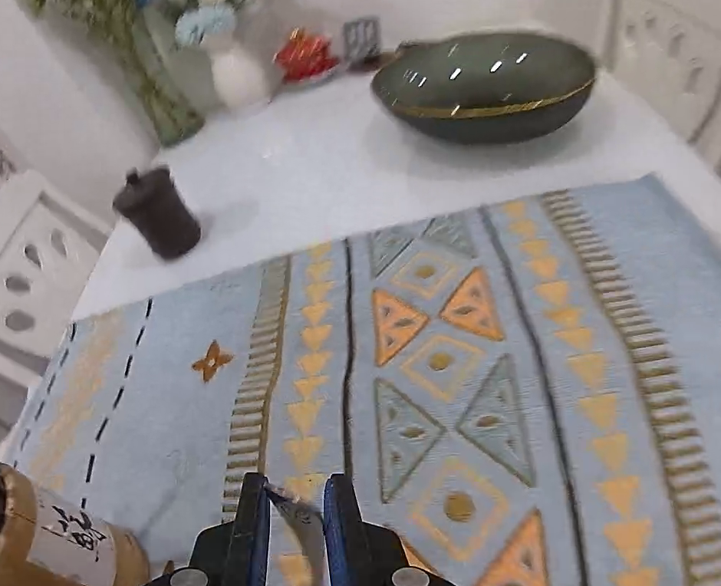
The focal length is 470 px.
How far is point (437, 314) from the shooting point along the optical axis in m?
0.34

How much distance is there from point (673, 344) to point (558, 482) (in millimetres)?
124

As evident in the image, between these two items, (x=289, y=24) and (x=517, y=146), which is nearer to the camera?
(x=517, y=146)

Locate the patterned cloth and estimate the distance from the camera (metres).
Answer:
(515, 363), 0.288 metres

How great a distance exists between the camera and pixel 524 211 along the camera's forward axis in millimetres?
395

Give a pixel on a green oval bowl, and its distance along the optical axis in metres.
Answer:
(484, 87), 0.526 metres

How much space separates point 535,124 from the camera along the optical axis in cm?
41.4

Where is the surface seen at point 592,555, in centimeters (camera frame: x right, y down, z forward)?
(12.6, 12.6, 19.5)

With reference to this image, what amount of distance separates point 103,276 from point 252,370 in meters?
0.34

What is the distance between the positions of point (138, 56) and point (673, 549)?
3.099 feet

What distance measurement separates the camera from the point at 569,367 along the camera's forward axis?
0.897 ft

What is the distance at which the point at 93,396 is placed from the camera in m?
0.40

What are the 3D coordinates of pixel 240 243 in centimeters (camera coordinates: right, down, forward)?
(-12.8, -5.5, 49.8)

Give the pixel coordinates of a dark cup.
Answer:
[162,217]

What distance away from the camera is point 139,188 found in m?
0.47

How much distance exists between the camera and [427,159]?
501mm

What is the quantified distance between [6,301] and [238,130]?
0.46 m

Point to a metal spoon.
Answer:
(294, 520)

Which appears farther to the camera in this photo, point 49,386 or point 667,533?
point 49,386

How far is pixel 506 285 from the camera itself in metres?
0.34

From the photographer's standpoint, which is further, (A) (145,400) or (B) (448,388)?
(A) (145,400)
